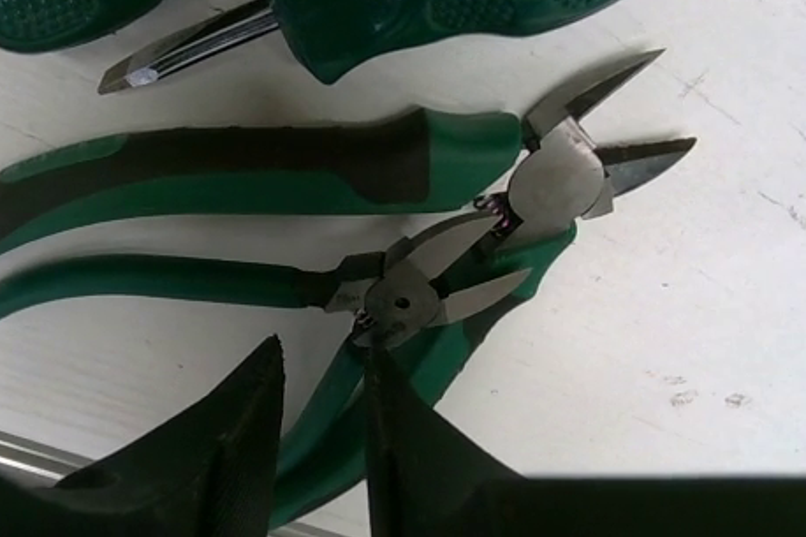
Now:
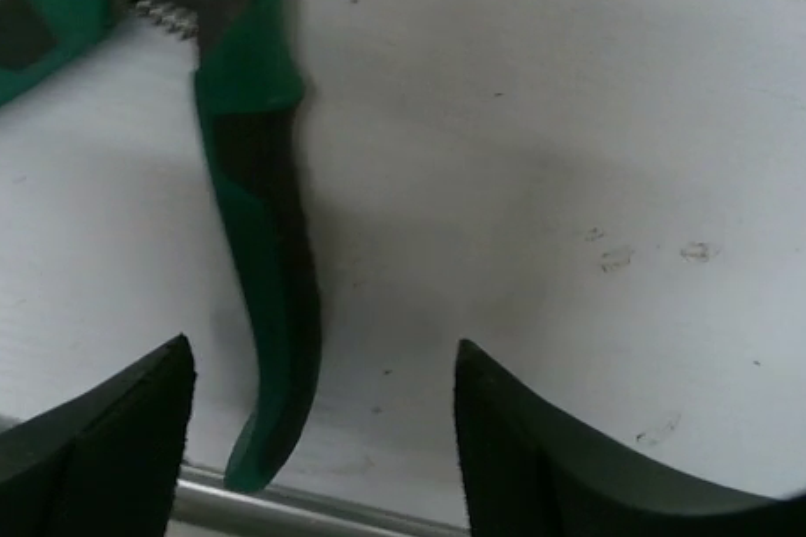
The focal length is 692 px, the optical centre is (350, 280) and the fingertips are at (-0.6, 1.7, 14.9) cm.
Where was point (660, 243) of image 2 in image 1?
[715, 392]
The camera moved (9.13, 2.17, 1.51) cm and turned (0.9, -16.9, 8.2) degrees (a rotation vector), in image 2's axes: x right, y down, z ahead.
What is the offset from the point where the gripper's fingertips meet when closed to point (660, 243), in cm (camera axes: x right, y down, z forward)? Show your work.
Match in image 1: (715, 392)
Lens distortion: small
With the camera's turn undone = (715, 392) rotated by (-0.9, 16.9, -8.2) degrees = (1054, 349)
Parallax in x = 1054 − 660 = 394 px
Pixels from centre = 1054 − 350 = 704 px
Depth = (focal length × move right − pixels from centre × move ahead) ÷ parallax = (692 × 9.13 − 704 × 1.51) ÷ 394 = (6317.96 − 1063.04) ÷ 394 = 5254.92 ÷ 394 = 13.3 cm
Right of the camera = (x − centre x) × depth ÷ focal length = (660 − 350) × 13.3 ÷ 692 = 6.0 cm
Down from the camera = (y − centre y) × depth ÷ focal length = (243 − 280) × 13.3 ÷ 692 = -0.7 cm
From the fingertips = (right, down, depth) − fingertips = (6.0, -0.7, 13.3) − (-0.6, 1.7, 14.9) = (6.6, -2.4, -1.6) cm
If I closed now, would that point be between the fingertips? no
